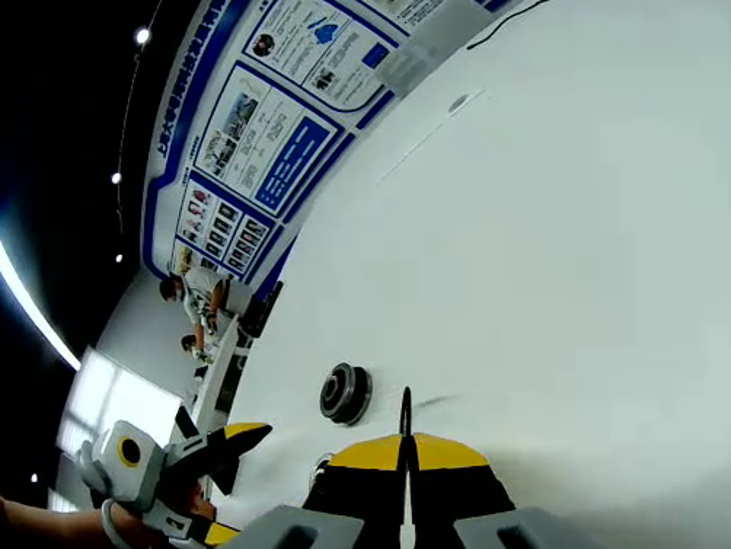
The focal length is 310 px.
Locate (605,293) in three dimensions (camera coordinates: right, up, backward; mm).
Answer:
(94, -6, -95)

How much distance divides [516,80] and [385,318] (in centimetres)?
30.5

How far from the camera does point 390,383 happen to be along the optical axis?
0.187 metres

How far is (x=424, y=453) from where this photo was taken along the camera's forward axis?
0.086 m

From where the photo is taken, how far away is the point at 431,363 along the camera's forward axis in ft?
0.540

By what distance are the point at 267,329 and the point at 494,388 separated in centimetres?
61.4

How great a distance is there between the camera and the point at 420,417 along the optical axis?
0.489 ft

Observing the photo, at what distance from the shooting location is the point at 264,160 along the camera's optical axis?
8.020 ft

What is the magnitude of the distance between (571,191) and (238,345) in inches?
90.02

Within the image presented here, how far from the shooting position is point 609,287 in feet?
0.309

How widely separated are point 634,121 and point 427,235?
7.19 inches

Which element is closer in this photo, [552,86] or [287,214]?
[552,86]

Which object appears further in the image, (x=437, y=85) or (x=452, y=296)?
(x=437, y=85)

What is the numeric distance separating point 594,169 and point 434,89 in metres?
0.598

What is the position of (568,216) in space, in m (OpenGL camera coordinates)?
(0.102, 0.032, -0.131)

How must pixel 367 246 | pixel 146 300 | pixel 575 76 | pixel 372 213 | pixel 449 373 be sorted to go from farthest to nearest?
pixel 146 300
pixel 372 213
pixel 367 246
pixel 575 76
pixel 449 373

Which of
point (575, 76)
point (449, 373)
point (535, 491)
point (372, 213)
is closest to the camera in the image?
point (535, 491)

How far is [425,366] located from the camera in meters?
0.167

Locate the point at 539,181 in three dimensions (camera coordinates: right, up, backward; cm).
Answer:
(10.6, 6.0, -16.3)

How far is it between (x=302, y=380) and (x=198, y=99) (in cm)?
270.4

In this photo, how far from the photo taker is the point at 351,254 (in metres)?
0.400

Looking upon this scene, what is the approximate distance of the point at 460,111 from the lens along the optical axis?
0.364 m

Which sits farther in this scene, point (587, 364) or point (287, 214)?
point (287, 214)
